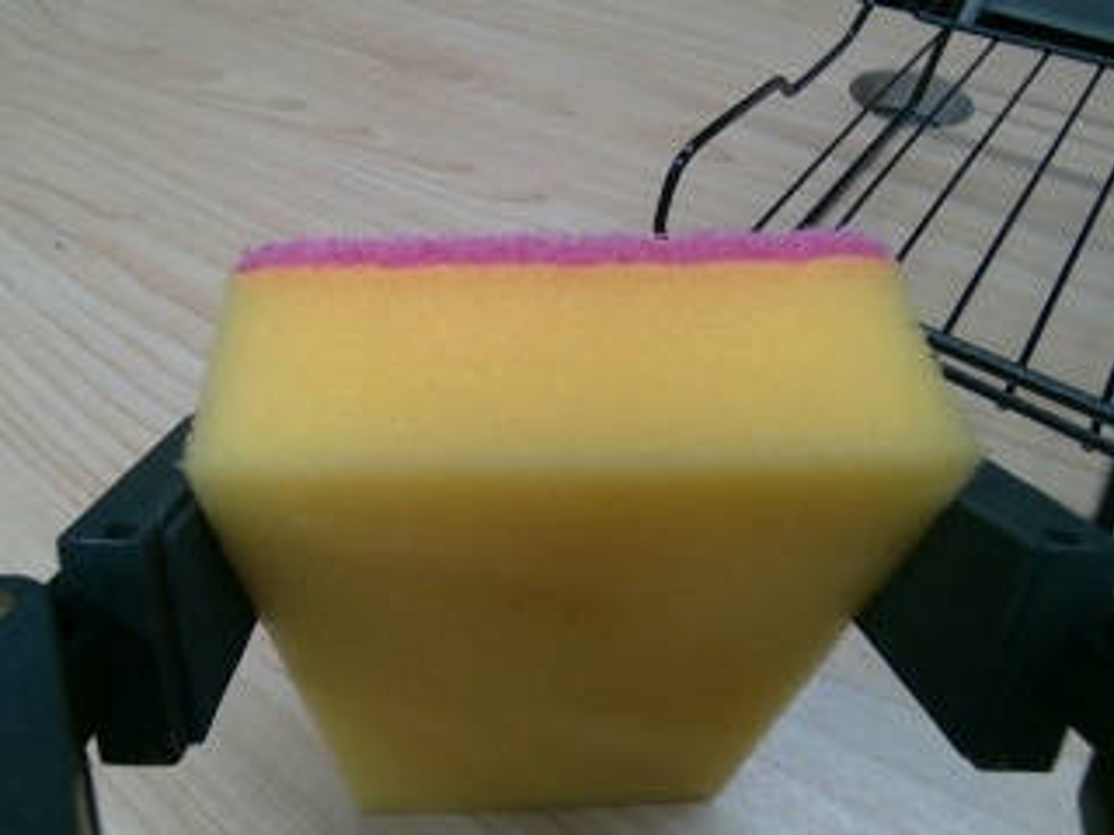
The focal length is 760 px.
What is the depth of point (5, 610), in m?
0.063
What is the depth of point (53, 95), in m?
0.325
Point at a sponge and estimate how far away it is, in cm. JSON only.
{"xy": [583, 460], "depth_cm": 6.1}
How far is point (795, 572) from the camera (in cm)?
7.2
